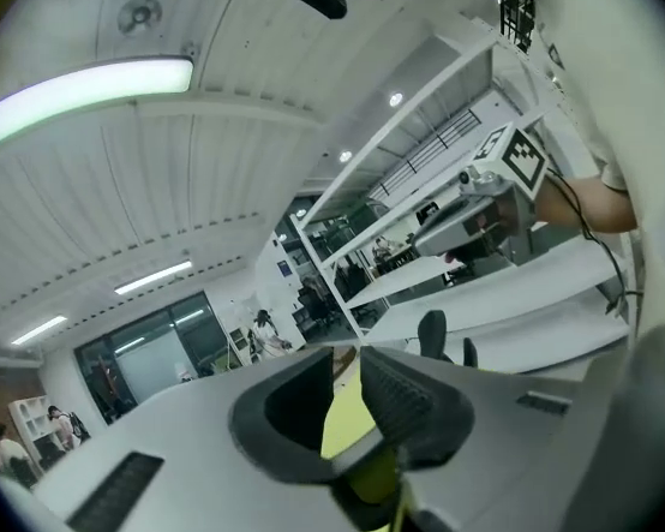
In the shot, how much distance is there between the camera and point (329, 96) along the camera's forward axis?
1.445 metres

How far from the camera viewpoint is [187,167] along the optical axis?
1350 millimetres

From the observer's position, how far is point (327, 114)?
5.131 feet

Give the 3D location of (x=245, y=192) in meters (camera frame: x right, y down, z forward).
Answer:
(-1.199, -0.995, 2.245)

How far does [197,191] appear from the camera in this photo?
1.690 metres

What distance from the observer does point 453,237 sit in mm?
164

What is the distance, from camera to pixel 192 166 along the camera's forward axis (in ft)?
4.521

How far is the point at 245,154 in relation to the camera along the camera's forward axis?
5.501 ft

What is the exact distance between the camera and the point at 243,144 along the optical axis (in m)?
1.544

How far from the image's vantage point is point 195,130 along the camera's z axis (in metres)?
1.083
